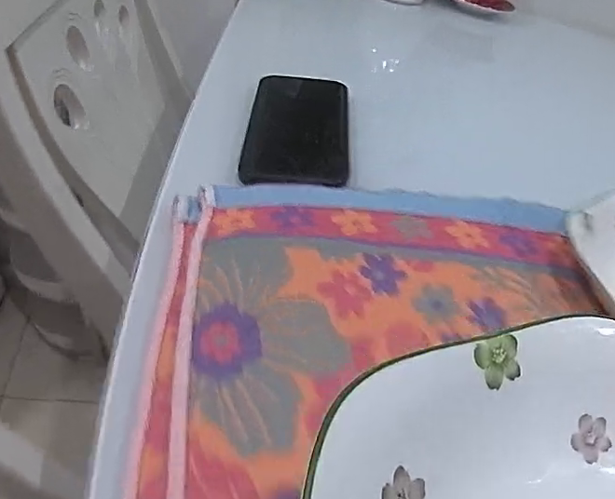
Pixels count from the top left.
Between the point at (116, 182) and the point at (611, 56), what's closest to the camera?
=> The point at (116, 182).
Distance of the point at (264, 30) relative to the point at (116, 182)? I need it in millimeters.
=> About 265 mm.
Kindly provide the distance between the point at (234, 143) and the point at (564, 290). I need it in millimeters.
=> About 258 mm.
depth from camera for the point at (234, 143)
I need it in millimeters.
=> About 430 mm.
Range to the point at (301, 457)? I need it in millimeters.
=> About 235 mm.
What's the z-distance of the point at (15, 350) from the camera? I need it in millimeters.
=> About 1158 mm.
Give me the range from the camera to the point at (564, 290). I need it in millimeters.
=> About 335 mm.
